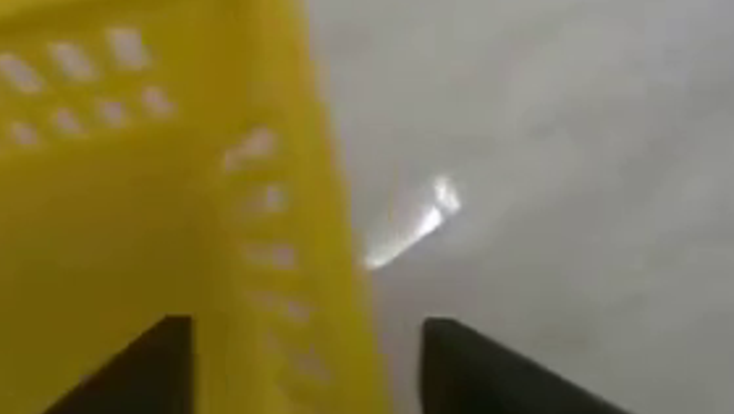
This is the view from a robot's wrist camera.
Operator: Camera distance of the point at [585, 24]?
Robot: 19.5 centimetres
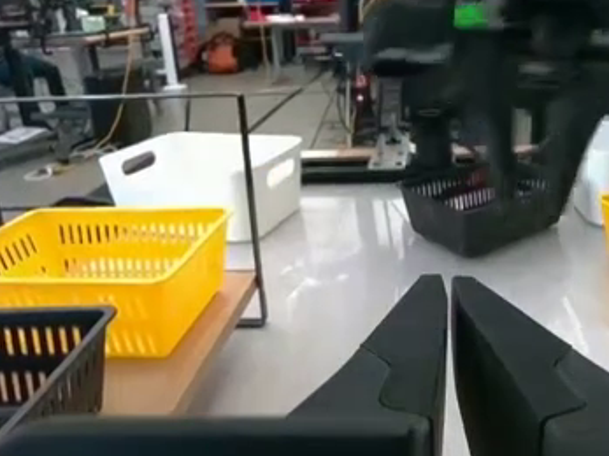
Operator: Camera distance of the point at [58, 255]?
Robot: 49.4 centimetres
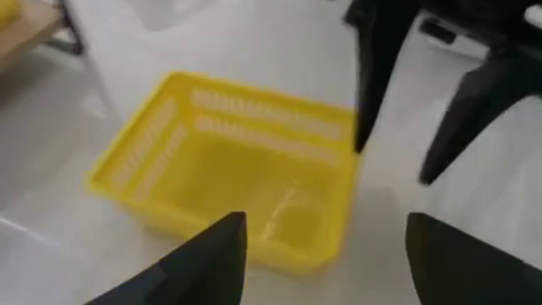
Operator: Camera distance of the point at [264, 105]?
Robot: 31.2 centimetres
